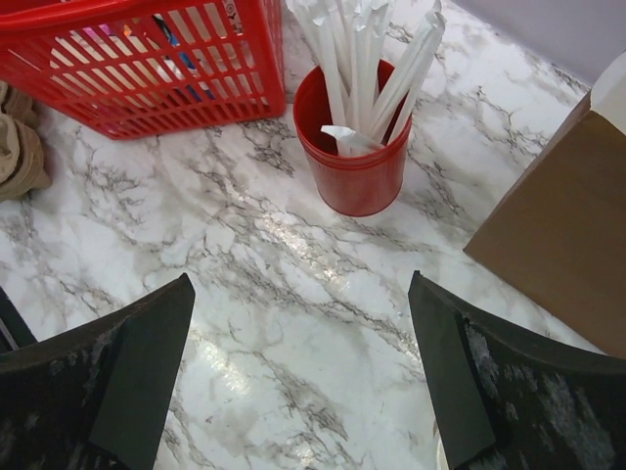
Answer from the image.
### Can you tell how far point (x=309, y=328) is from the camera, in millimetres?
~438 millimetres.

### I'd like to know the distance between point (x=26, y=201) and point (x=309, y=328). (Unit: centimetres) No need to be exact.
~45 centimetres.

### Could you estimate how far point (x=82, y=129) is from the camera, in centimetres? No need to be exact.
~56 centimetres.

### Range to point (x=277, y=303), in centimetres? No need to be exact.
~45 centimetres.

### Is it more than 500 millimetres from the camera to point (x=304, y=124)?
No.

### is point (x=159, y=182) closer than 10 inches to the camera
No.

